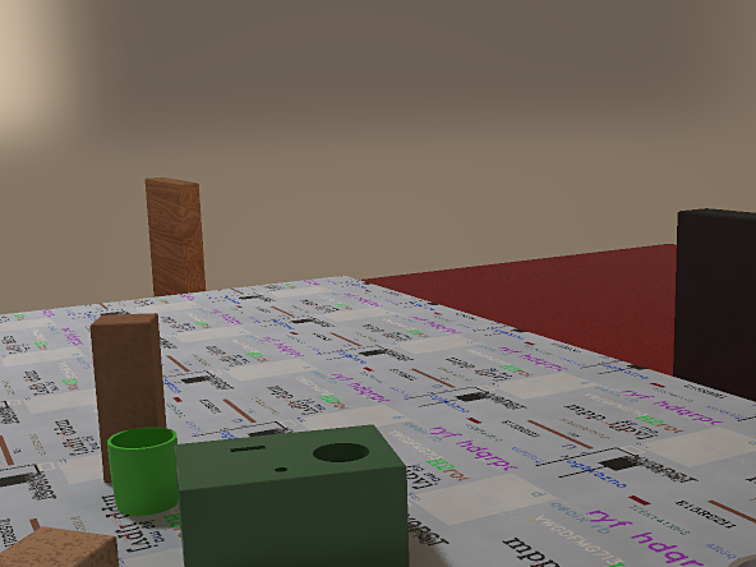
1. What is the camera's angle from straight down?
Approx. 80 deg.
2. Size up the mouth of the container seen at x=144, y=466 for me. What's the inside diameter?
Approx. 1.4 in.
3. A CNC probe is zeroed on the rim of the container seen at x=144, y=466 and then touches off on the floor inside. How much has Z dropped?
Approx. 1.2 in.
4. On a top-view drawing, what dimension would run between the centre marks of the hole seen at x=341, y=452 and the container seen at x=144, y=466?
Approx. 5.2 in.
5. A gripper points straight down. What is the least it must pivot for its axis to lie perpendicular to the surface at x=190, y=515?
Approx. 90 deg.
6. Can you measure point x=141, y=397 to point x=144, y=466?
Approx. 2.3 in.
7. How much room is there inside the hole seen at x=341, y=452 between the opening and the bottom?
Approx. 0.4 in.
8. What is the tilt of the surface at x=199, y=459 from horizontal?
Approx. 0 deg.
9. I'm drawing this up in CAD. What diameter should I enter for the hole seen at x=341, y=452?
Approx. 1.1 in.
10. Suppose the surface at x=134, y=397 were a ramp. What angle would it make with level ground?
Approx. 90 deg.
